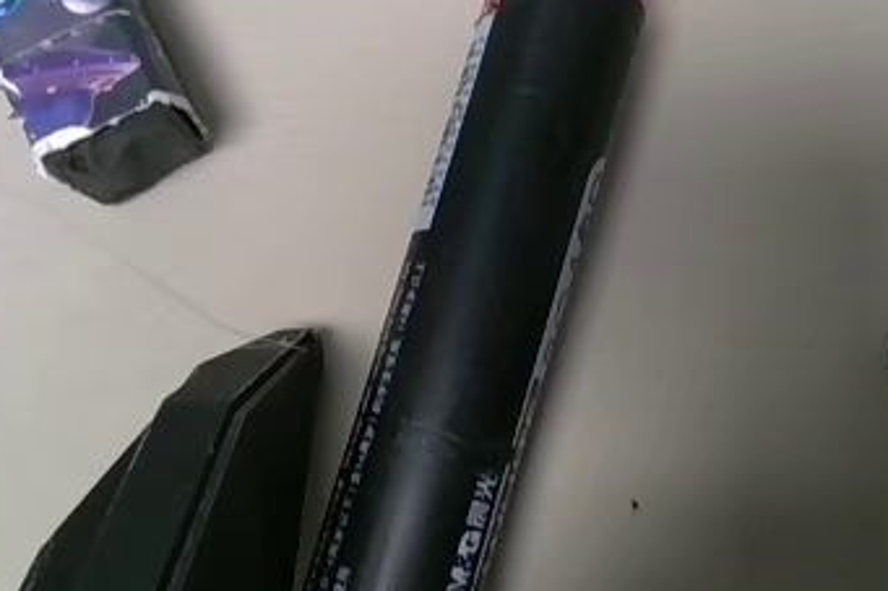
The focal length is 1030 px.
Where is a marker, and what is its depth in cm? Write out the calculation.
Pixel: (428, 475)
Opposite edges: (357, 419), (517, 467)
Size in pixels = sqrt((517 - 357)^2 + (467 - 419)^2) = 167 px
Real size ≈ 1.7 cm
Depth = focal length * real size / size in pixels = 1030 * 1.7 / 167 = 10.5 cm
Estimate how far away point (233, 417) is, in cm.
9.4
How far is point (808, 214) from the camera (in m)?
0.122
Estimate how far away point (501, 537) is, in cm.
11.7
